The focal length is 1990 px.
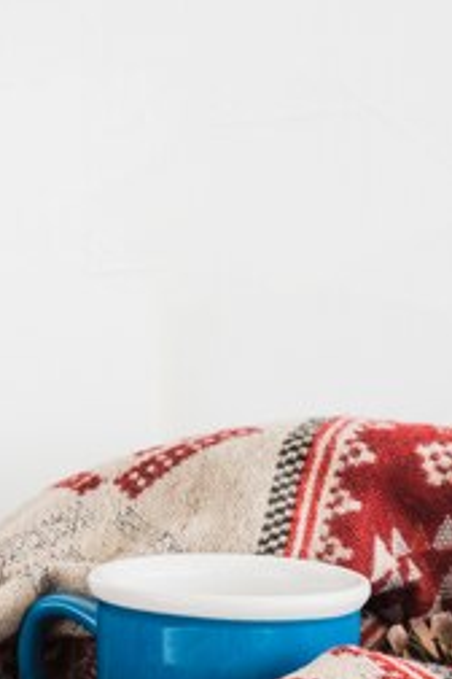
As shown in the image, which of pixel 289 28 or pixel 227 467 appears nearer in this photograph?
pixel 227 467

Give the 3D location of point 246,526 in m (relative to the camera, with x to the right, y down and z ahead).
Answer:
(0.01, 0.10, 1.02)

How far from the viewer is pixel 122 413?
135 cm

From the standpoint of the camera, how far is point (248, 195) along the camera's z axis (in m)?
1.39

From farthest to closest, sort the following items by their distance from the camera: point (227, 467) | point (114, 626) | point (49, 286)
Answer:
point (49, 286) → point (227, 467) → point (114, 626)

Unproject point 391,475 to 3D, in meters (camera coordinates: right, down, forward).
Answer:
(0.09, 0.07, 1.04)

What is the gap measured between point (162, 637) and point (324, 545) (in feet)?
0.53

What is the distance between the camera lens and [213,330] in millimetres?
1384

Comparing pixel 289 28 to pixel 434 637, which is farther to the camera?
pixel 289 28

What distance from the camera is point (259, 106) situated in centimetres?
139

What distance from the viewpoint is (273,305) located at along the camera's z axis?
140 cm

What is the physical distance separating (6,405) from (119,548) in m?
0.27

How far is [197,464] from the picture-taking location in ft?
3.50

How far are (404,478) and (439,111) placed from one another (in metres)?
0.47

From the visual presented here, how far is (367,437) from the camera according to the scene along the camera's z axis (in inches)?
41.4

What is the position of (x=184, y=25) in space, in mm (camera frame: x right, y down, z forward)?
(-28, -216, 1359)

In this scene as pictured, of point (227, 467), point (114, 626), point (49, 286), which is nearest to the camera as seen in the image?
point (114, 626)

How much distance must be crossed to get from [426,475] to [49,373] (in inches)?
14.1

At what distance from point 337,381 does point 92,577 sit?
1.78 feet

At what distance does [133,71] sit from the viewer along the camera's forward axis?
1.34 m

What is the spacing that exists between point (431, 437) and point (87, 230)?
37cm

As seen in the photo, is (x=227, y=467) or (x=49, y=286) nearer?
(x=227, y=467)

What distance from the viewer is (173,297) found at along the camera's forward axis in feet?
4.50
